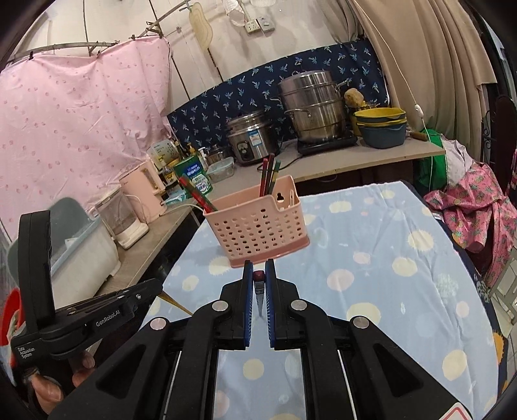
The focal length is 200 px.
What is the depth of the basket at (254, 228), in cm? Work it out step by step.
Actual size ≈ 17.8 cm
Opposite edges: (217, 237), (301, 209)
Size in the image = sqrt((301 - 217)^2 + (237 - 209)^2) = 89 px
Depth = focal length * actual size / size in the image = 200 * 17.8 / 89 = 40.0 cm
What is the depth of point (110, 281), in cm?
48.4
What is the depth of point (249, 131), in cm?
92.6
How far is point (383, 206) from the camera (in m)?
0.435
